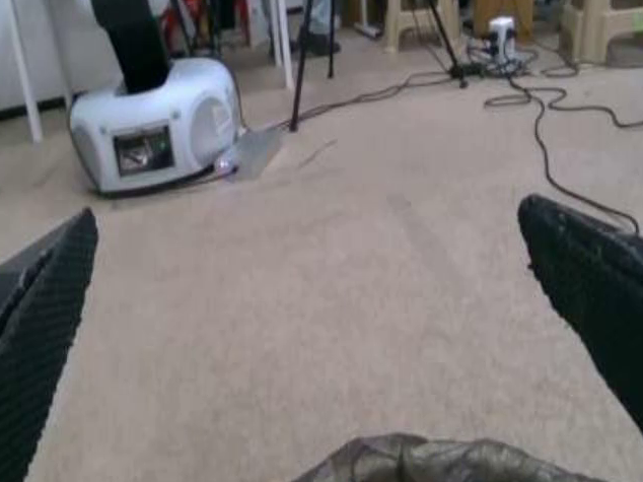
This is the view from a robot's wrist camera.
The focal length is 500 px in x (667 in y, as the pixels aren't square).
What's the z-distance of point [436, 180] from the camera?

123.6 cm or so.

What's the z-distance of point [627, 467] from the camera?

59.7 cm or so.

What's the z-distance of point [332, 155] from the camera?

141.9 cm or so.

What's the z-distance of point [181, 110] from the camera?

134.4 cm or so.

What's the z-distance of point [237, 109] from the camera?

154.1 cm or so.

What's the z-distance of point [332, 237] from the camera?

104.3 cm or so.

